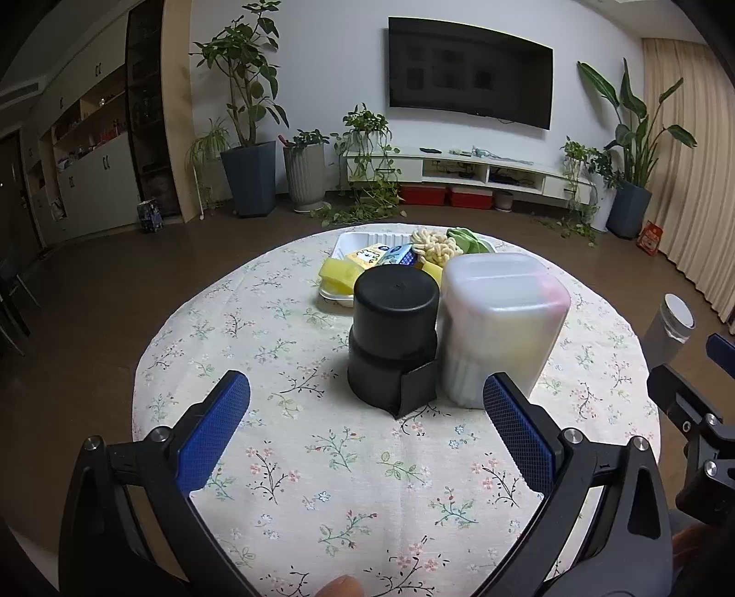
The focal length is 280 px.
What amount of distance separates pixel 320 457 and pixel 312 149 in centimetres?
183.7

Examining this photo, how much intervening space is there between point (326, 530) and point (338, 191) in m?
2.153

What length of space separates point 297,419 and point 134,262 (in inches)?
81.77

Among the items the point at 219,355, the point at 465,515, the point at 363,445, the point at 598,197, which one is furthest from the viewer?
the point at 598,197

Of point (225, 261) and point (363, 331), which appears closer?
point (363, 331)

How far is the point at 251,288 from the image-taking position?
1.357ft

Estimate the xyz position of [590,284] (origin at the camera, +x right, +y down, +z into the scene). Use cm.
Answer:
(126.4, -5.5, 122.4)

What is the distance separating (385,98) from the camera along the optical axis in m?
1.735

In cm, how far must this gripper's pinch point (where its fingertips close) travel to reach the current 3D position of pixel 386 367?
10.0

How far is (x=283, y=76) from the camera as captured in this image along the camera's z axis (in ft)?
5.292

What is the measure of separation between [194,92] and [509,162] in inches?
104.95

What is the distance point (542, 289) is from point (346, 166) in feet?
6.132

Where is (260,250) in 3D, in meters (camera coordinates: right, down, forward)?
(-0.602, -0.246, 1.539)

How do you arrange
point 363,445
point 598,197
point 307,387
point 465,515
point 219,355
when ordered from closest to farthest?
point 465,515 < point 363,445 < point 307,387 < point 219,355 < point 598,197

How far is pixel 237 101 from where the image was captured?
5.193 ft

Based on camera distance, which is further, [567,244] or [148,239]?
[148,239]

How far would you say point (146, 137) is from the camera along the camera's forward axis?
158.8 centimetres

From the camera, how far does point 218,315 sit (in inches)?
14.22

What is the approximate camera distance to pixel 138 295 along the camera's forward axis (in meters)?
1.227

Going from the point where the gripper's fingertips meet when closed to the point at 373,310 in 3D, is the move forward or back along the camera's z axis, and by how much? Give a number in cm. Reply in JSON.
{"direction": "forward", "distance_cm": 7.5}

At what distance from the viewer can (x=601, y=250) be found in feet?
5.129

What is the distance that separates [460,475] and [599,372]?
232 millimetres

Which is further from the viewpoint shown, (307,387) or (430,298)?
(307,387)

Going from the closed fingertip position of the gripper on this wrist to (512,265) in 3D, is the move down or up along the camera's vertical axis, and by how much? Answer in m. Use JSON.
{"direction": "up", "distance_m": 0.060}

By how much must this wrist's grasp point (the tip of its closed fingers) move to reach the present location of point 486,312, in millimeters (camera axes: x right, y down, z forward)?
(87, -21, 59)

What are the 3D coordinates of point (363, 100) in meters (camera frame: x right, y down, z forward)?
(-0.012, -1.426, 1.749)

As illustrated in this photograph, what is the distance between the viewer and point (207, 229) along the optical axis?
72.62 inches
